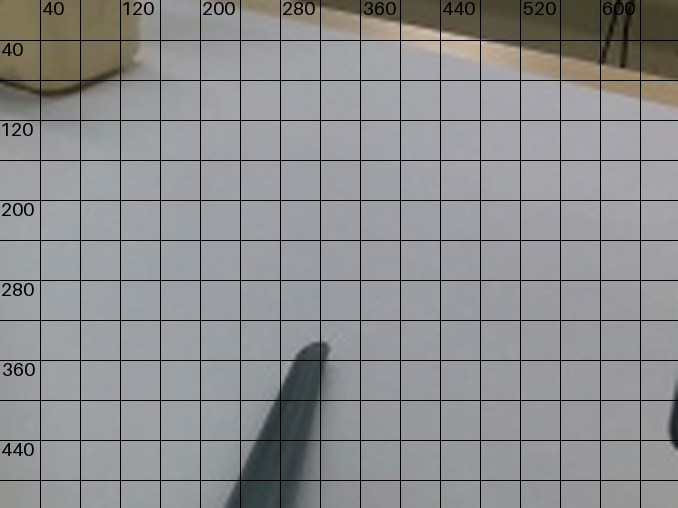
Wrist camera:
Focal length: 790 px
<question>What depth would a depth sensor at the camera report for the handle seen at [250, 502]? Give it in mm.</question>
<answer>About 183 millimeters.</answer>
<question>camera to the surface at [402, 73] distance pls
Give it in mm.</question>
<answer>About 453 millimeters.</answer>
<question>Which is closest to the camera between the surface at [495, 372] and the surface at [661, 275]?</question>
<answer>The surface at [495, 372].</answer>
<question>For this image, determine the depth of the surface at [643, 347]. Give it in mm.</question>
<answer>About 259 millimeters.</answer>
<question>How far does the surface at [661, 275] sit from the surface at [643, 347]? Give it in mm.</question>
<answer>About 44 millimeters.</answer>
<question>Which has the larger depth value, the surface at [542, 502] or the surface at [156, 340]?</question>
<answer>The surface at [156, 340].</answer>
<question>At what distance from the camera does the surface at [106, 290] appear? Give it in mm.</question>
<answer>About 265 millimeters.</answer>
